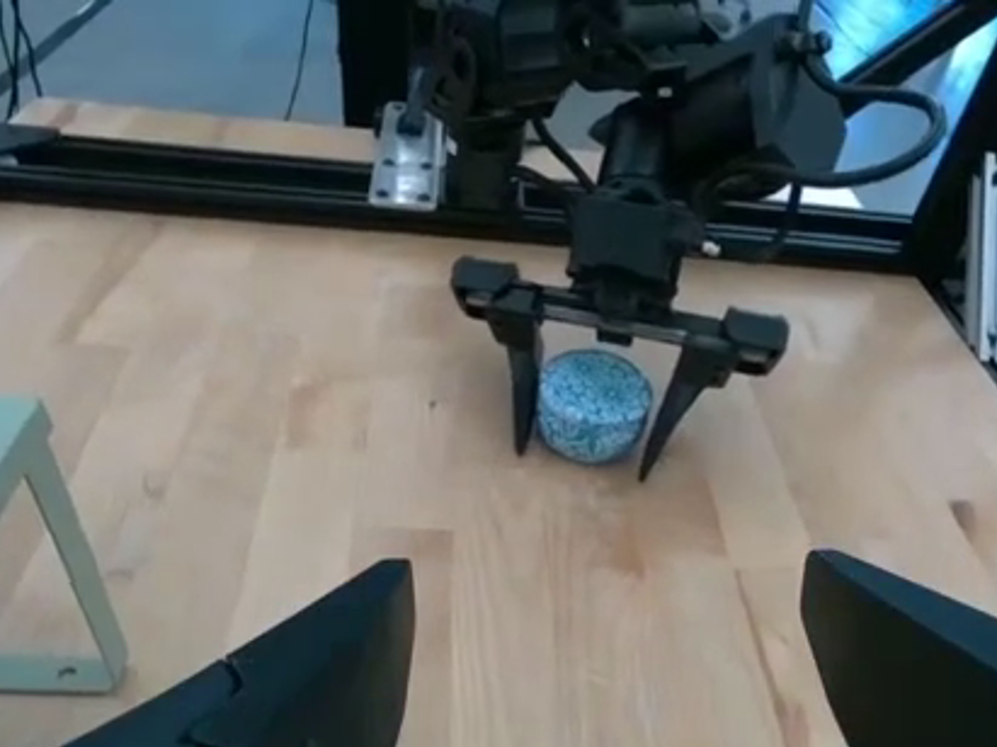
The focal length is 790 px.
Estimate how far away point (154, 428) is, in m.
0.410
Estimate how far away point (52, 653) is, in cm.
31.4
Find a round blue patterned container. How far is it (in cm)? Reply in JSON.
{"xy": [595, 403], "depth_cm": 42.8}
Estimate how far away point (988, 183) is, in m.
0.570
